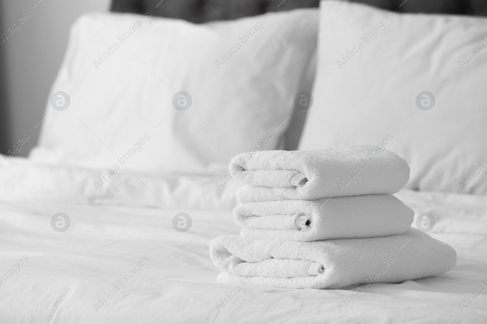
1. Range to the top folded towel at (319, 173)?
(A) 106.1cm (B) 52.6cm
(A) 106.1cm
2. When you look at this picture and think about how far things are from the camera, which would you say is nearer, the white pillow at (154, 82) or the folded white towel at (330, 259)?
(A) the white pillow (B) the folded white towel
(B) the folded white towel
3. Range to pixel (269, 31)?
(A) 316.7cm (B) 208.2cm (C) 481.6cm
(B) 208.2cm
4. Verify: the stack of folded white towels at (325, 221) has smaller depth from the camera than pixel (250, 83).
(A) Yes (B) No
(A) Yes
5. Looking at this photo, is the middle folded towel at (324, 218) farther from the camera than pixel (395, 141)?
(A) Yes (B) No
(B) No
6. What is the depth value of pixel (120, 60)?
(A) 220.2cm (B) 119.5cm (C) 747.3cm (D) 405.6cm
(A) 220.2cm
